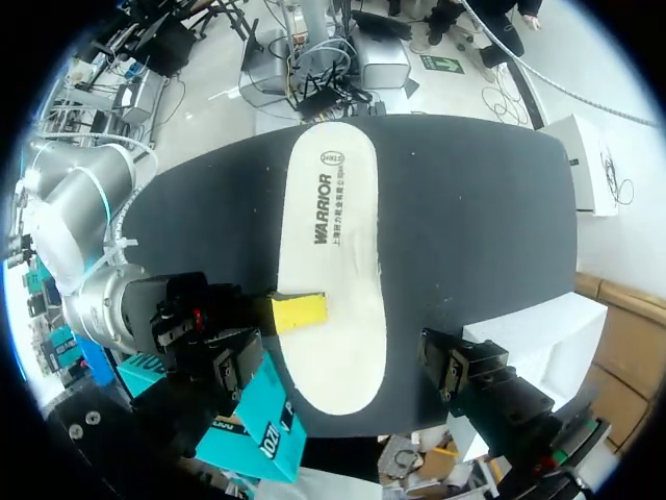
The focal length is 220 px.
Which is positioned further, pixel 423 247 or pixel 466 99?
pixel 466 99

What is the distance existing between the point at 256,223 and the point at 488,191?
407 millimetres

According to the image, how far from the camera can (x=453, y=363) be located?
7.5 cm

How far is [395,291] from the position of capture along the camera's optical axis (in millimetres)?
348

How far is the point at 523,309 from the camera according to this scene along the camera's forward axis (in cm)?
34.0

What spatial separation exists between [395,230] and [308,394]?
26.1cm

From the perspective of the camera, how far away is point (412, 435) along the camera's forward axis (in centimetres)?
116.6

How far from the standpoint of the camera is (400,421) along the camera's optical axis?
0.396 meters

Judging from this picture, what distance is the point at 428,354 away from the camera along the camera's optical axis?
9.8 cm

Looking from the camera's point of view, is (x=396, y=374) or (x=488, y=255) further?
(x=396, y=374)

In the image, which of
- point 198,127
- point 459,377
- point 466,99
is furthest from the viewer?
point 198,127

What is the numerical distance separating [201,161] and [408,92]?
3.785 feet

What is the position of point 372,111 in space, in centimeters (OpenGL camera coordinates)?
(13.3, 67.7, -84.6)

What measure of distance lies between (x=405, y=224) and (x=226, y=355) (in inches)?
12.24

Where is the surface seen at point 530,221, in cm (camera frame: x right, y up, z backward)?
(37.4, 7.4, -31.6)

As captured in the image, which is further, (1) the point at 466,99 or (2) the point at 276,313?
(1) the point at 466,99

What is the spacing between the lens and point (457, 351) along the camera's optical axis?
0.075 metres

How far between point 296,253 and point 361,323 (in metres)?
0.070

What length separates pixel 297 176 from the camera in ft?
0.488

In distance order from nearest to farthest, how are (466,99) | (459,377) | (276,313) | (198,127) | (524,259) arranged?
(459,377) → (276,313) → (524,259) → (466,99) → (198,127)

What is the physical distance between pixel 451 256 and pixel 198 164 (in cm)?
49.6

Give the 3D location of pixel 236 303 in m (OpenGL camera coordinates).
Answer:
(-0.077, -0.033, -0.143)

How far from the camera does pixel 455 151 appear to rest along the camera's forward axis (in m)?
0.308
